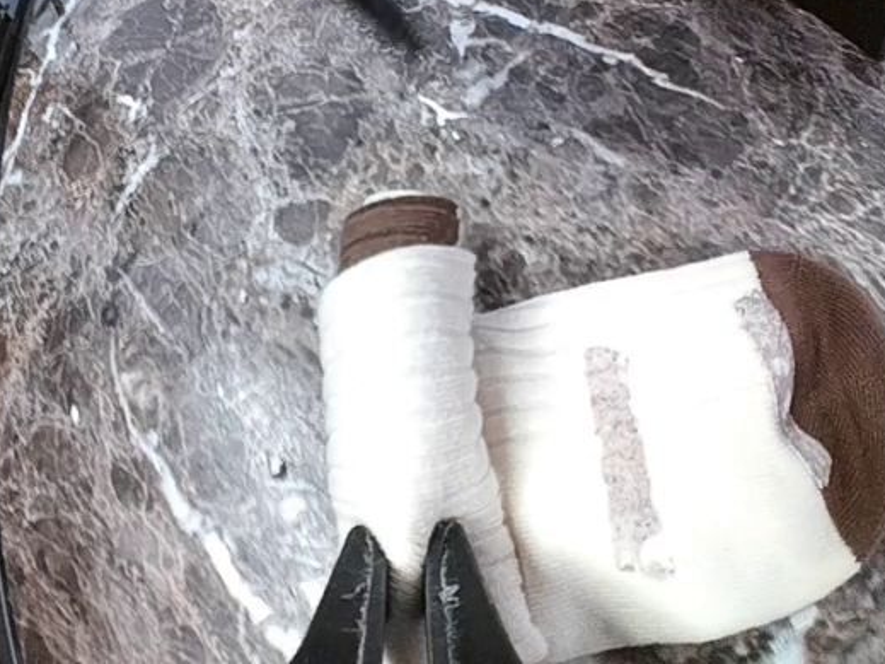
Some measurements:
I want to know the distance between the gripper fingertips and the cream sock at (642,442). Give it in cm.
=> ~4.7 cm
